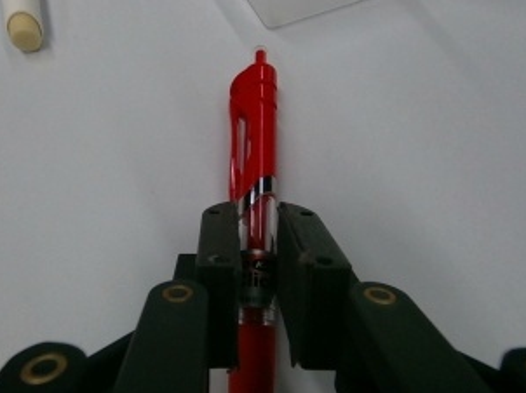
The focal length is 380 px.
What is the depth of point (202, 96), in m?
0.14
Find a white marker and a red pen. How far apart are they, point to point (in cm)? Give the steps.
White marker: at (23, 18), depth ≈ 13.4 cm
Red pen: at (253, 84), depth ≈ 11.0 cm
Offset across the image ≈ 8.6 cm
Depth offset = 13.4 - 11.0 = 2.4 cm
Straight-line distance = sqrt(offset across the image^2 + depth offset^2) = sqrt(8.6^2 + 2.4^2) = 8.9 cm
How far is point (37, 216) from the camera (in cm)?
11.8
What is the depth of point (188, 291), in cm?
6.9
